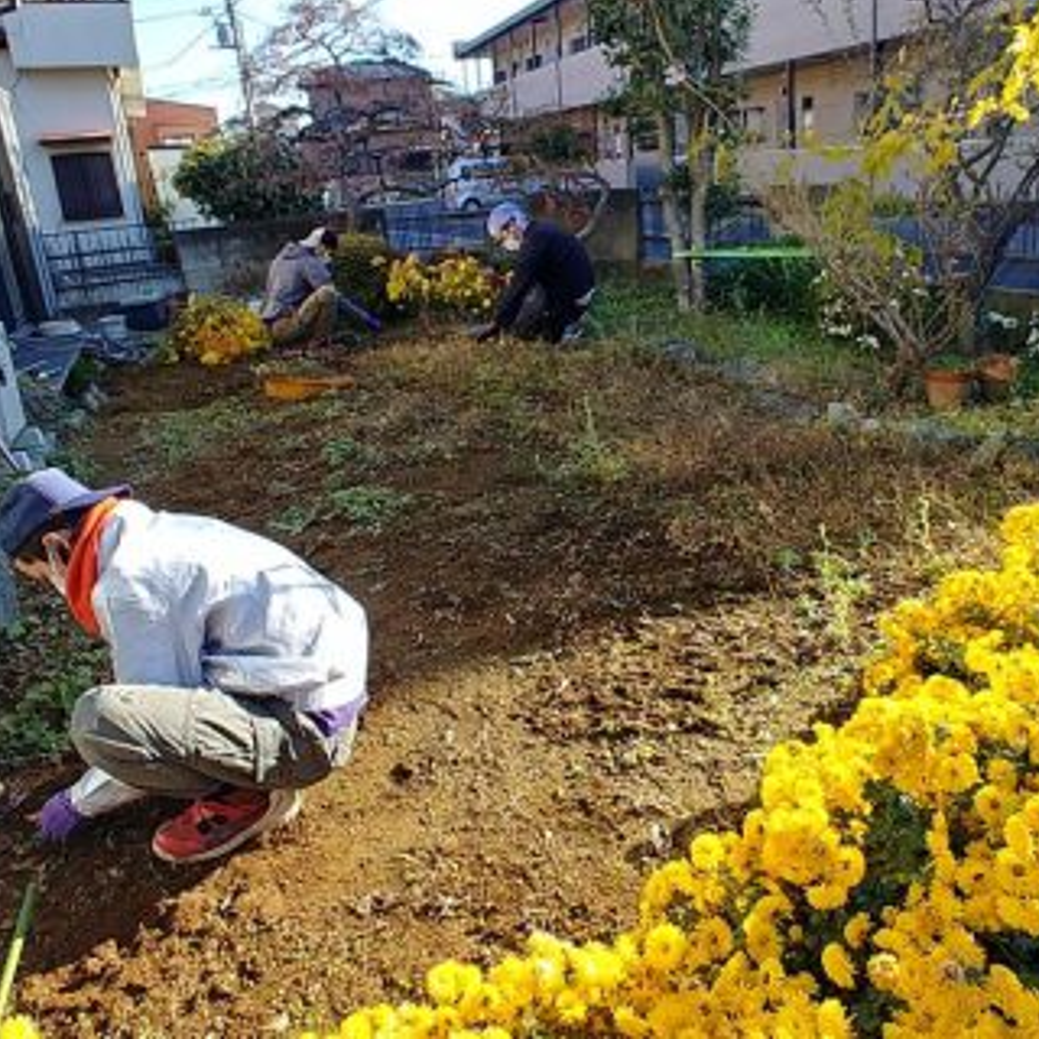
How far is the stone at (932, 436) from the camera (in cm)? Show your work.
Opposite edges: (899, 421), (973, 451)
Real size: about 35.4 cm
Size in pixels = sqrt((973 - 899)^2 + (451 - 421)^2) = 80 px
Focal length: about 960 px
Depth = focal length * real size / size in pixels = 960 * 35.4 / 80 = 424.8 cm
